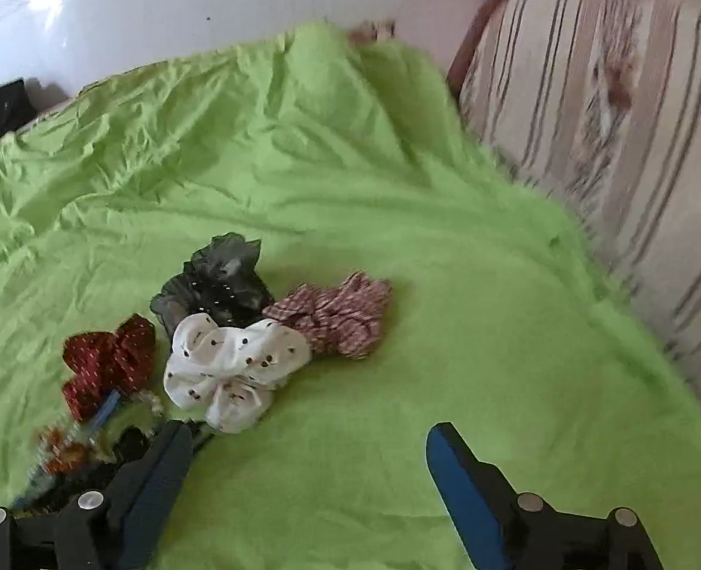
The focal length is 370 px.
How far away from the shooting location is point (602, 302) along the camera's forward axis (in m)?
0.268

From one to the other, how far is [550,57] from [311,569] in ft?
1.640

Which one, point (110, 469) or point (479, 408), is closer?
point (110, 469)

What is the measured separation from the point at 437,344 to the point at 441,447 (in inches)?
6.49

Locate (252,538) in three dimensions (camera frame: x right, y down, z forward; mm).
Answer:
(-52, 142, 166)

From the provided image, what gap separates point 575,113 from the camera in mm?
296

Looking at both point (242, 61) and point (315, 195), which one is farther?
point (242, 61)

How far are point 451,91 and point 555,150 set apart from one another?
208 millimetres

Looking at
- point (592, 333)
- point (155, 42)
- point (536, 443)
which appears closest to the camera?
point (536, 443)

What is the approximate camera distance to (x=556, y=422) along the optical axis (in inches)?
8.23

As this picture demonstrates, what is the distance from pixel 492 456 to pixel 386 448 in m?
0.068

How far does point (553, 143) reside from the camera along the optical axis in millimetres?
337

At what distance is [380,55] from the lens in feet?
1.513

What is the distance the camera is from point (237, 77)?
0.436 meters

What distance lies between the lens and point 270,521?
0.569 feet

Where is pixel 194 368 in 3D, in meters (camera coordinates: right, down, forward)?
(-0.085, 0.045, 0.184)

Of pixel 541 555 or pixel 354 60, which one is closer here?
pixel 541 555

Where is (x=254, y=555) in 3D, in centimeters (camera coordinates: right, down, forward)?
(-5.0, 14.9, 15.8)

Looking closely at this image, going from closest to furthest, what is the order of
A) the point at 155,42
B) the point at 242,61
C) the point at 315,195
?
the point at 315,195, the point at 242,61, the point at 155,42

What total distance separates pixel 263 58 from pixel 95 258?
351 mm

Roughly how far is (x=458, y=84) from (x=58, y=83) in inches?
31.69

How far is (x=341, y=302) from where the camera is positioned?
26.2 cm

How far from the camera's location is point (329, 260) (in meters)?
0.333
